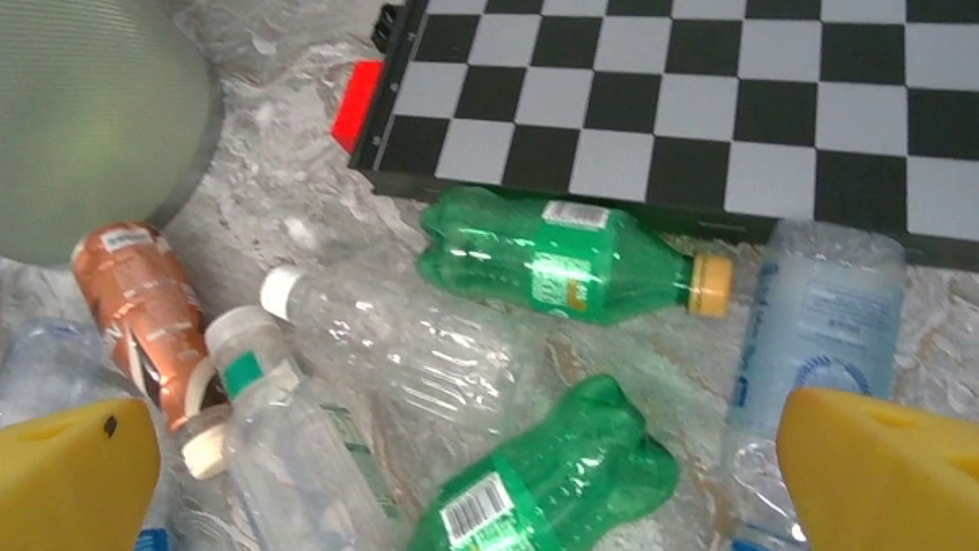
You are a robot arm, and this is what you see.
Should a rope on the orange cap at pixel [713, 272] be pulled rightwards to centre it in the frame? no
Would a gripper starting at the left edge of the image have less or more risk of hitting the orange cap at pixel [713, 272] than one at the right edge? less
If the robot turns its camera a little to the right, does the black-and-white checkerboard at pixel [713, 85] move toward the middle of the view? yes
If the gripper and the green bottle at pixel [573, 260] were listed in the camera's left-to-right order, would the green bottle at pixel [573, 260] come last? yes
In the camera view, which side of the green bottle at pixel [573, 260], right or left, faces away from the gripper? right
